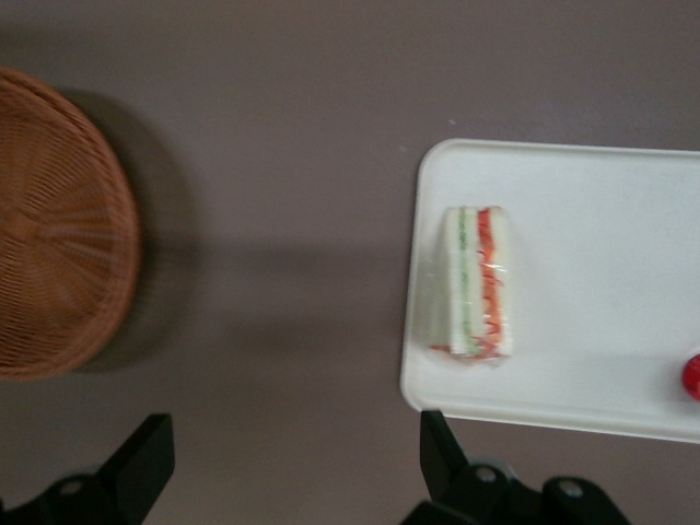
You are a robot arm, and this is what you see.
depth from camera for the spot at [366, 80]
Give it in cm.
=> 38.8 cm.
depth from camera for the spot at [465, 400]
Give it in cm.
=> 42.1 cm.
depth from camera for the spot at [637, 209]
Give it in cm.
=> 37.6 cm.
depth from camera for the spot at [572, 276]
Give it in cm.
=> 39.1 cm.
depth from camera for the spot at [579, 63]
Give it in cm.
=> 36.6 cm.
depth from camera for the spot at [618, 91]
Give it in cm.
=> 36.5 cm.
